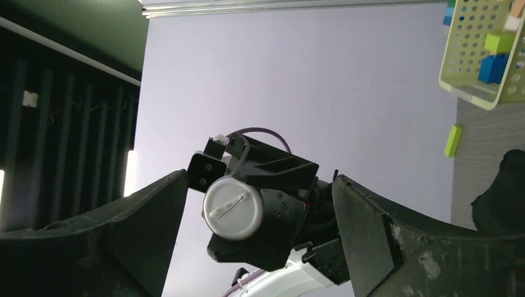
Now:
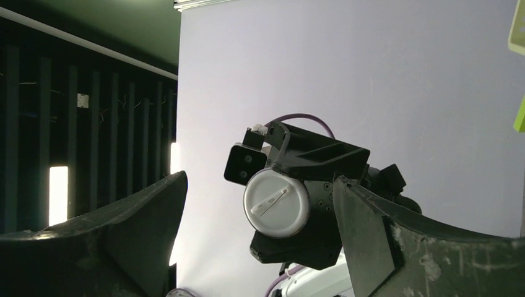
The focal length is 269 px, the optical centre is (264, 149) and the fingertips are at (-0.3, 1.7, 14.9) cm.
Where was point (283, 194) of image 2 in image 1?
[240, 200]
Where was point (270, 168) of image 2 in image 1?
[230, 176]
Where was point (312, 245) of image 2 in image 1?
[264, 247]
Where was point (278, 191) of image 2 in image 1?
[236, 197]
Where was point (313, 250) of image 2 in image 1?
[265, 253]
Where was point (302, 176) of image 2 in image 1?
[258, 184]
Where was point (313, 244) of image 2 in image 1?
[265, 247]
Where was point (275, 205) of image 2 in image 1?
[232, 210]
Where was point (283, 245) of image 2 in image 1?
[237, 246]
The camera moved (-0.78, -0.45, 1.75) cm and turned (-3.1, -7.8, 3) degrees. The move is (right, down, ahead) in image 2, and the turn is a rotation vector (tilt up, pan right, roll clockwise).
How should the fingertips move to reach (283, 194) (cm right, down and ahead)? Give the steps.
Match in image 1: (240, 200)
Lens distortion: small
With the camera's turn undone = (240, 200) rotated by (3.1, 7.8, -3) degrees = (279, 185)
Parallax in y = 185 - 194 = -9 px, too small to triangulate
Depth by eye ≈ 15.2 cm
Right of the camera = (x - centre x) · depth / focal length = (283 - 264) · 15.2 / 269 = 1.1 cm
Down from the camera = (y - centre y) · depth / focal length = (194 - 149) · 15.2 / 269 = 2.5 cm
Offset = (right, down, depth) - fingertips = (1.1, 2.5, 15.2) - (-0.3, 1.7, 14.9) = (1.4, 0.8, 0.3) cm
If I closed now, would that point be between the fingertips? yes
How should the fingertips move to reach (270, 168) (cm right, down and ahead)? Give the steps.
Match in image 1: (230, 176)
Lens distortion: small
With the camera's turn undone = (230, 176) rotated by (3.1, 7.8, -3) degrees = (268, 162)
Parallax in y = 162 - 168 = -6 px, too small to triangulate
Depth by eye ≈ 15.6 cm
Right of the camera = (x - centre x) · depth / focal length = (270 - 264) · 15.6 / 269 = 0.3 cm
Down from the camera = (y - centre y) · depth / focal length = (168 - 149) · 15.6 / 269 = 1.1 cm
Offset = (right, down, depth) - fingertips = (0.3, 1.1, 15.6) - (-0.3, 1.7, 14.9) = (0.6, -0.6, 0.7) cm
If I closed now, would that point be between the fingertips? maybe
